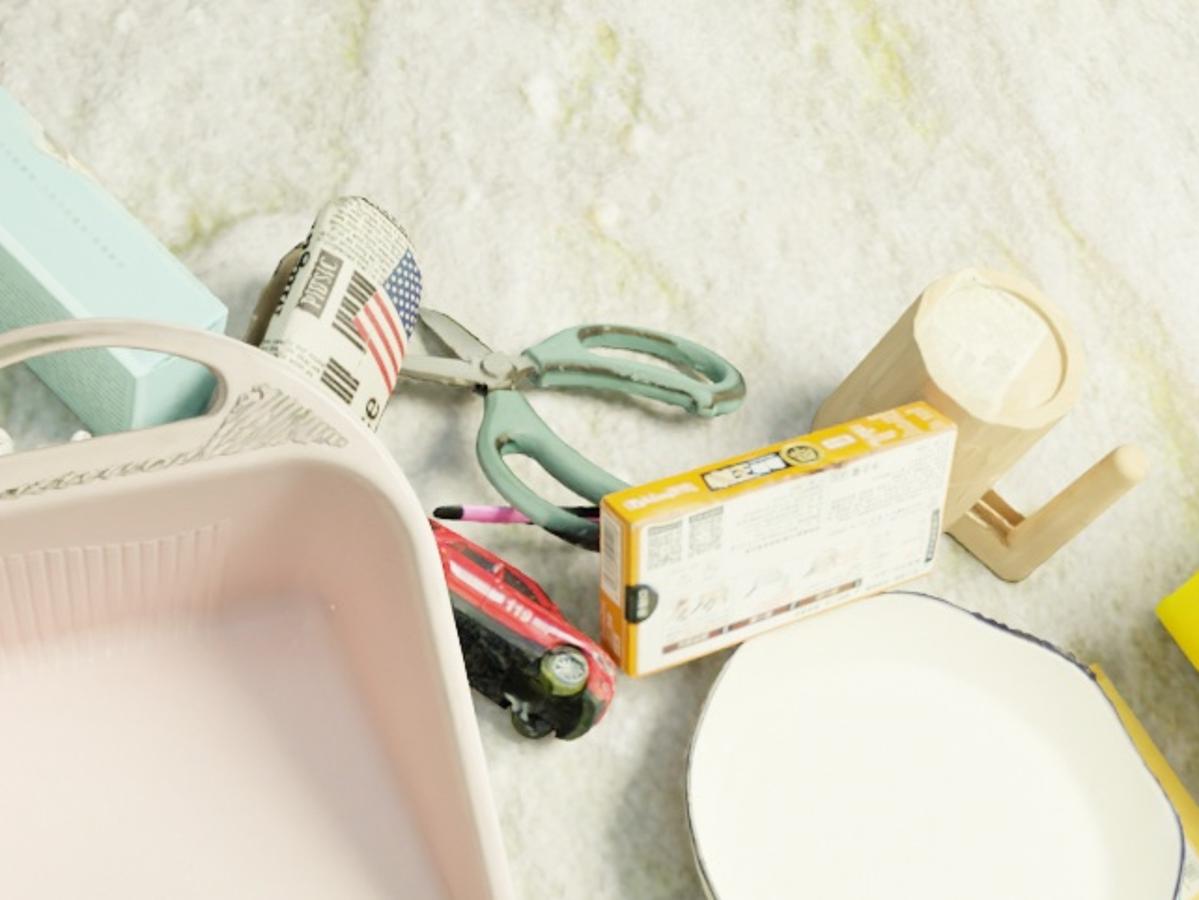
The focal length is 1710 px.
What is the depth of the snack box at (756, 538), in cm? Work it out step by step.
Edge pixels: (599, 592), (949, 484)
Real span ~ 14.7 cm
Apparent span = sqrt((949 - 599)**2 + (592 - 484)**2) = 366 px
Depth = focal length * real span / apparent span = 1710 * 14.7 / 366 = 68.7 cm
